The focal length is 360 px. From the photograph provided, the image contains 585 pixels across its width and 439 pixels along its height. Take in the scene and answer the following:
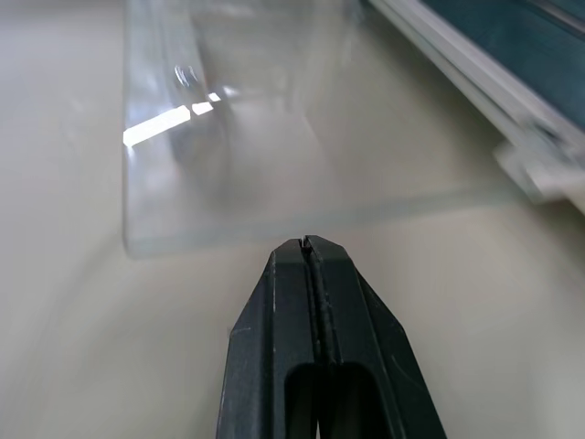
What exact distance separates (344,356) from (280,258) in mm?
27

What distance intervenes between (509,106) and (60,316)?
0.171 m

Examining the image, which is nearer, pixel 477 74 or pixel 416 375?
pixel 416 375

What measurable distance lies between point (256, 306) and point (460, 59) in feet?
0.492

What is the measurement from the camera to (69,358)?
9.8 centimetres

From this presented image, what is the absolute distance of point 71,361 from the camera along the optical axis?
9.7 cm

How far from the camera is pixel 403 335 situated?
6.4cm

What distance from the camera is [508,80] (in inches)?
5.50

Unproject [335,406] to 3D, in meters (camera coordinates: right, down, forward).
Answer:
(0.008, 0.031, 0.060)

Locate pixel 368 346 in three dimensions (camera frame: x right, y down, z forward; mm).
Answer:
(13, 21, 60)

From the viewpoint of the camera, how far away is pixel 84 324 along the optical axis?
10.3 cm

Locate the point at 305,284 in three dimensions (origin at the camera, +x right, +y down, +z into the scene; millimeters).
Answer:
(3, 13, 70)

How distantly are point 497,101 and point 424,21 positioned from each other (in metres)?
0.067

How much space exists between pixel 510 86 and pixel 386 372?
13.1cm

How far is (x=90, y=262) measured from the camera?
116mm

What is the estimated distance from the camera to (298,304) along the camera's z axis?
0.215 feet

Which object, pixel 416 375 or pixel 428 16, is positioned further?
pixel 428 16

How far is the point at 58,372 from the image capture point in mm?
96

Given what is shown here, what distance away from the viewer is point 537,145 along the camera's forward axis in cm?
13.0
